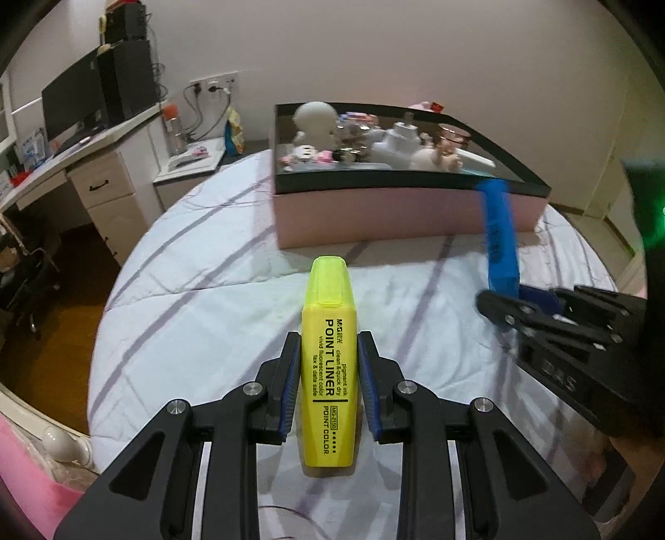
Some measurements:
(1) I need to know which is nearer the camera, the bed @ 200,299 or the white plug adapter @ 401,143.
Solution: The bed
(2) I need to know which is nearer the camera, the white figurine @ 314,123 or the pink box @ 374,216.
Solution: The pink box
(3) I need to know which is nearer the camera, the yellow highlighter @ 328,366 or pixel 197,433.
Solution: Pixel 197,433
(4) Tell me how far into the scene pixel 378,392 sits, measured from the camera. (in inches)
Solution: 3.0 in
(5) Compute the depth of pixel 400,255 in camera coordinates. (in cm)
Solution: 18.3 cm
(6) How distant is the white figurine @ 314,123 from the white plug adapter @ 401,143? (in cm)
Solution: 9.4 cm
